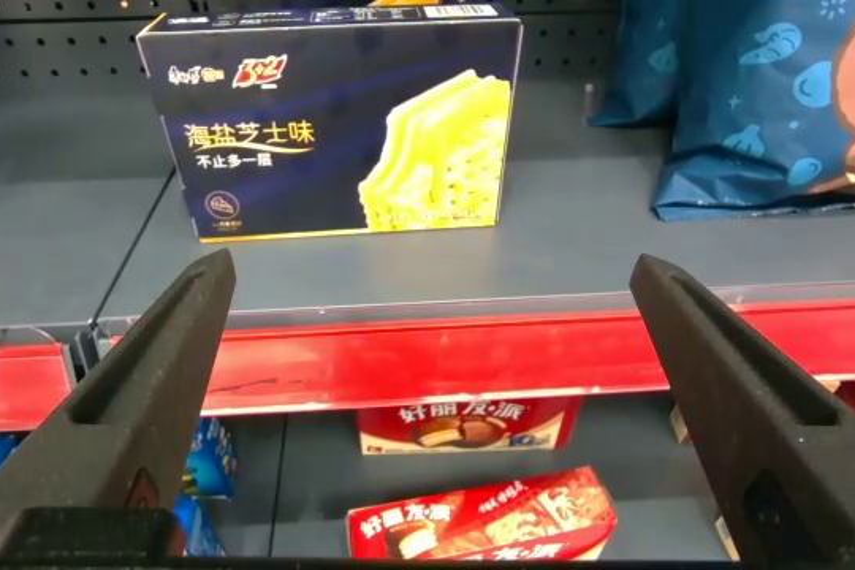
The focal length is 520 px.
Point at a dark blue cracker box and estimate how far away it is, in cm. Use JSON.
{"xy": [331, 117], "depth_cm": 25.2}
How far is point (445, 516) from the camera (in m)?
0.47
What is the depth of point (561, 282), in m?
0.25
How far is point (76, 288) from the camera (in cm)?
24.9
